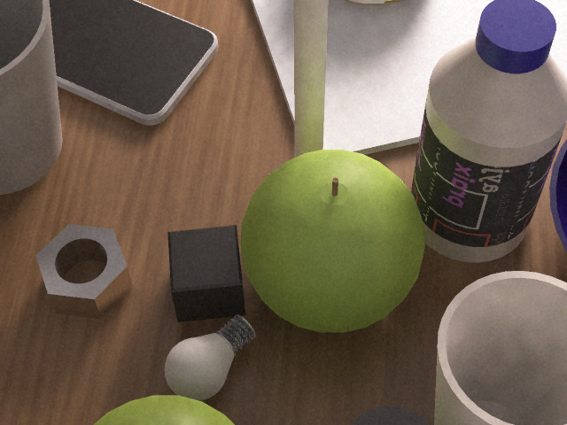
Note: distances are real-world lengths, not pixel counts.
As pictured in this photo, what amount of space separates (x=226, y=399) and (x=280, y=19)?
231 mm

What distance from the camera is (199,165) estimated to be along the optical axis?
53.1 centimetres

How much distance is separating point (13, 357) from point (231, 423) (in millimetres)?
130

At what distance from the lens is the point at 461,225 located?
471 mm

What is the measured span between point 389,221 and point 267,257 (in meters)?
0.05

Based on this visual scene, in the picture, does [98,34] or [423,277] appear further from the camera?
[98,34]

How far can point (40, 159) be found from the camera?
1.684ft

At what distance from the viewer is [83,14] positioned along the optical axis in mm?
579

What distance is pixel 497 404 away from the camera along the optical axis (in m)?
0.45

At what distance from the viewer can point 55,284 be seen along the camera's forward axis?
1.540 feet

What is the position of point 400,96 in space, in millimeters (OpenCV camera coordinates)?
(63, -63, 547)

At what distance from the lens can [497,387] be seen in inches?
17.41

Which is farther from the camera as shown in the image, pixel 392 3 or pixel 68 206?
pixel 392 3

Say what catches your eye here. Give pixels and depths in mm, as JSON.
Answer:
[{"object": "bottle", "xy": [490, 133], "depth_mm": 415}, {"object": "cube", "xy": [205, 273], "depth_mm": 458}]

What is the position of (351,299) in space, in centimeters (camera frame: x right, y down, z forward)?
(2.9, 3.7, 42.6)

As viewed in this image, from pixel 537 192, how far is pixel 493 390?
0.304 feet

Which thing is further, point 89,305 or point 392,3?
point 392,3

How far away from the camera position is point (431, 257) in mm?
499
